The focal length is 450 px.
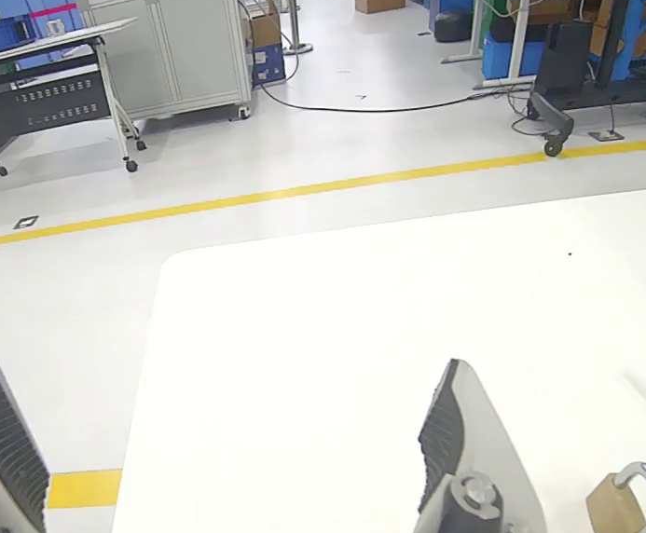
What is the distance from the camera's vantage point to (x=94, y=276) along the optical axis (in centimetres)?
174.0

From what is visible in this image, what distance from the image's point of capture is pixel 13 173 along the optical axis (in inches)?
109.86

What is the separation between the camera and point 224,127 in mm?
3061

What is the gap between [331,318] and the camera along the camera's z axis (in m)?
0.417

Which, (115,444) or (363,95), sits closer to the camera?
(115,444)

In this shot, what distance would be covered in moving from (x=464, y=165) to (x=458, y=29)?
2.316 metres

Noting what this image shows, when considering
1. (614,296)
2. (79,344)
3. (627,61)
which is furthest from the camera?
(627,61)

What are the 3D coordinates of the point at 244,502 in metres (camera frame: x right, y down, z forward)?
(-0.050, 0.158, 0.277)

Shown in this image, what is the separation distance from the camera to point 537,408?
1.097 ft

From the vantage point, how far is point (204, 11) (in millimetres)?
2813

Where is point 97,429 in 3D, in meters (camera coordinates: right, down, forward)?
(-0.631, 0.451, 1.121)

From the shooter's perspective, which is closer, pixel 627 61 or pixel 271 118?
pixel 627 61

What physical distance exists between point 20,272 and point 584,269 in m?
2.069

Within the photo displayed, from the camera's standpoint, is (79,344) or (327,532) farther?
(79,344)

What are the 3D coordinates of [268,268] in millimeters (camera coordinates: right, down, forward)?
(-58, 2, 482)

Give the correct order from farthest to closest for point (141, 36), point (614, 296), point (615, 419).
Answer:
point (141, 36) > point (614, 296) > point (615, 419)

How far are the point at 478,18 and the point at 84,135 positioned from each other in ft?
9.519

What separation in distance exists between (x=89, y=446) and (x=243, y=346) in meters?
0.971

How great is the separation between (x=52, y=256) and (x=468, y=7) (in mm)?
3868

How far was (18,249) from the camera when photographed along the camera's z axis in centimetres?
195.3

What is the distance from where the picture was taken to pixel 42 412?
1171 millimetres

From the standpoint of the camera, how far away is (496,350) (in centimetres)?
37.9

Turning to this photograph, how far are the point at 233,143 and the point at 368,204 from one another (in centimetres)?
112.6
